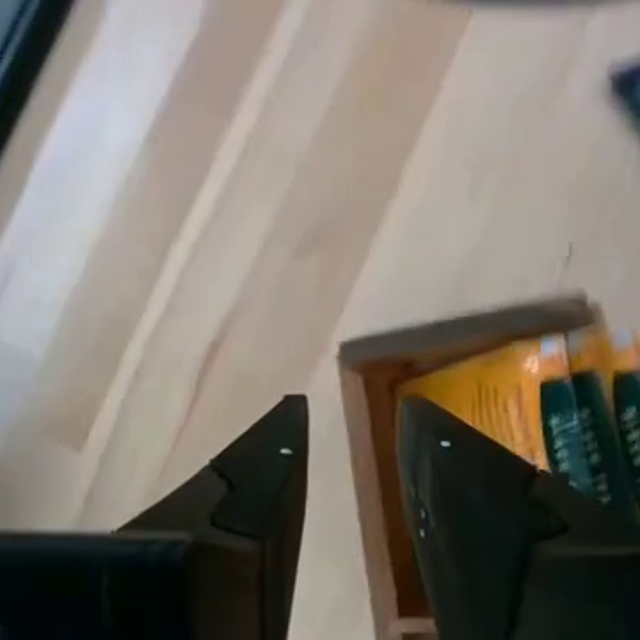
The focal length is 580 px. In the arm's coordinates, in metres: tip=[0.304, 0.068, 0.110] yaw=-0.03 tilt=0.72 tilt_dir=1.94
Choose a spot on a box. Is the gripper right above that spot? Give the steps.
Box: at (393, 356)
Spot straight below the gripper: (420, 468)
Offset right in the image ≈ 0.002 m
Offset up in the image ≈ 0.028 m
Image right, in the arm's axes = (cos(yaw), sin(yaw)) = (cos(-0.03), sin(-0.03)) = (1.000, -0.030)
Image up, in the arm's axes = (-sin(yaw), cos(yaw)) = (0.030, 1.000)
Move = offset right * image right + offset up * image up = 0.002 * (1.000, -0.030) + 0.028 * (0.030, 1.000) = (0.003, 0.028) m
New position = tip + move = (0.304, 0.068) + (0.003, 0.028) = (0.307, 0.096) m
Length of the move = sqrt(0.003^2 + 0.028^2) = 0.028 m
Lined up (within 0.02 m)? 0.028 >= 0.02, so no
